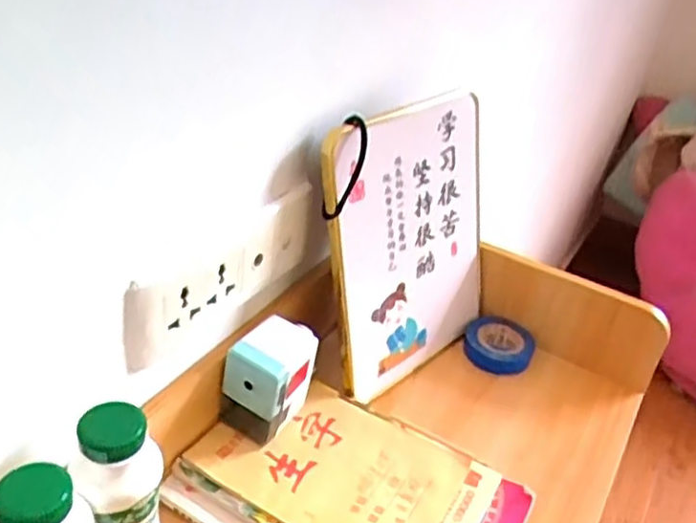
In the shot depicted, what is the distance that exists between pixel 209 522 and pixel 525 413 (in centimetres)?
29.8

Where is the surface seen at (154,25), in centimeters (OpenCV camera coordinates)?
(-20.1, -24.5, 73.3)

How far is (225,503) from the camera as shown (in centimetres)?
50.5

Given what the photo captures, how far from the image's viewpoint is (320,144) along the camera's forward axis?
0.537 meters

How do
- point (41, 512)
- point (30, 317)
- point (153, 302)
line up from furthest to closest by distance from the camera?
point (30, 317) → point (153, 302) → point (41, 512)

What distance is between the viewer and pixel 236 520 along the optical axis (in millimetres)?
497

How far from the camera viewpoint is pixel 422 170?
23.59 inches

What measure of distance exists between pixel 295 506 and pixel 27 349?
0.565 m

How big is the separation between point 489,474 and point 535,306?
0.193m

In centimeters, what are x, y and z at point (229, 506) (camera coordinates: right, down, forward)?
(-8.4, 17.5, 50.4)

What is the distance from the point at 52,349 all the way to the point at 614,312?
70.5 cm

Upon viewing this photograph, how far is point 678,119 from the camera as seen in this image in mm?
2088

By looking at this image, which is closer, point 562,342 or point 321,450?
point 321,450

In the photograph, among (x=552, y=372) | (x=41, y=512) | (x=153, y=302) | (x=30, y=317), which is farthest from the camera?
(x=30, y=317)

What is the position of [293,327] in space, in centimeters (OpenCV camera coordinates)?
(-4.2, 5.1, 54.9)

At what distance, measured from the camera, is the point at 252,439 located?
21.55 inches

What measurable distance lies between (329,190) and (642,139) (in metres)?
1.712

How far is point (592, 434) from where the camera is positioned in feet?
2.072

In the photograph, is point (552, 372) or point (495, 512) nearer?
point (495, 512)

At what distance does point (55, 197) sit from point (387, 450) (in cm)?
57.3

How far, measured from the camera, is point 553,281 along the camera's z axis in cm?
66.8

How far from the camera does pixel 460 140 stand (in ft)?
2.063

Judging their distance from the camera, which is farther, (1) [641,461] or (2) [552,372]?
(1) [641,461]
